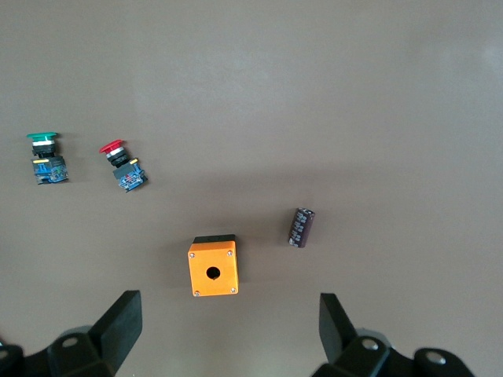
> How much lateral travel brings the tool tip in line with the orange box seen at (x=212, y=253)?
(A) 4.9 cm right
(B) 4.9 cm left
(B)
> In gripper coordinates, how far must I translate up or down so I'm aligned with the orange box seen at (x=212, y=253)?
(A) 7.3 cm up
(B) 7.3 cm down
(B)
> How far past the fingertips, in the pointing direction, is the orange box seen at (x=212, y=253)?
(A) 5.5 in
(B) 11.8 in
(B)
